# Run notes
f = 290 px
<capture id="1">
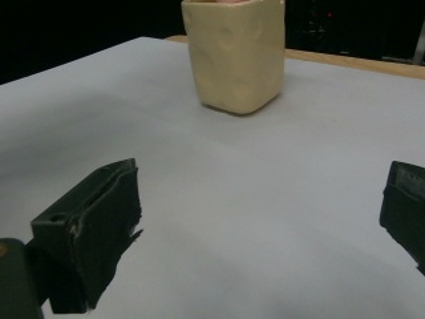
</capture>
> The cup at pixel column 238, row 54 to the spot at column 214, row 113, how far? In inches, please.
3.1
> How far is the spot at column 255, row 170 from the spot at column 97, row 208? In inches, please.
7.0
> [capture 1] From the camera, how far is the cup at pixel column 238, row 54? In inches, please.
10.4
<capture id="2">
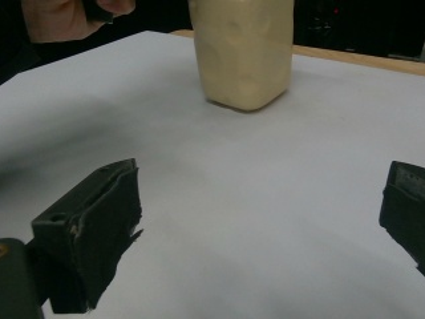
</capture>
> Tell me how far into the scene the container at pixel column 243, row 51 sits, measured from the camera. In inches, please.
10.2
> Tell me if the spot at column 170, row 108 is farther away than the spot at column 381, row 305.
Yes.
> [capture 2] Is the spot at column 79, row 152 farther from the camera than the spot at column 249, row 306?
Yes.
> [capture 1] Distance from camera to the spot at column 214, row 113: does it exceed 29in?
No.
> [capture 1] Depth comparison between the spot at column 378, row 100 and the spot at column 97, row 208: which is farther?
spot at column 378, row 100
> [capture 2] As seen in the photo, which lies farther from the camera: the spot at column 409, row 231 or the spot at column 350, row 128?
spot at column 350, row 128
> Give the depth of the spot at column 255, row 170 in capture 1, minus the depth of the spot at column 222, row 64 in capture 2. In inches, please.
-1.7
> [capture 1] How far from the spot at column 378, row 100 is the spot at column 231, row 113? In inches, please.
6.3
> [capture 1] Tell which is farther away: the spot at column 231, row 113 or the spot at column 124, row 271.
spot at column 231, row 113
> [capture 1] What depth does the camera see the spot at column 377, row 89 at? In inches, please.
12.7
